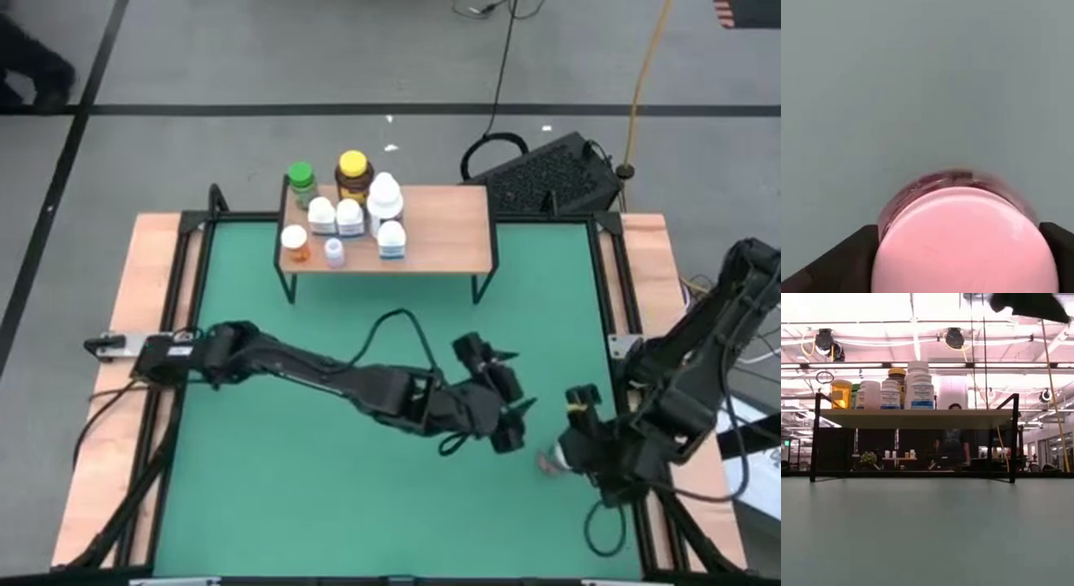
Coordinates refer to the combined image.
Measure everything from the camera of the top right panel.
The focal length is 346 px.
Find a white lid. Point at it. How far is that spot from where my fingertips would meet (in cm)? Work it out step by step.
Where the fingertips would meet: at (956, 236), depth ~ 10.9 cm
White lid: at (965, 278), depth ~ 8.5 cm
Forward = object depth - fingertip depth = 8.5 - 10.9 = -2.4 cm
Right of the fingertips ~ 0.0 cm
Down from the fingertips ~ 0.6 cm
Distance = sqrt(forward**2 + right**2 + down**2) = sqrt((-2.4)**2 + 0.0**2 + 0.6**2) = 2.5 cm
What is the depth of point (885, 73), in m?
0.234
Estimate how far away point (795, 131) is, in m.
0.234
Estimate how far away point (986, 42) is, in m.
0.233
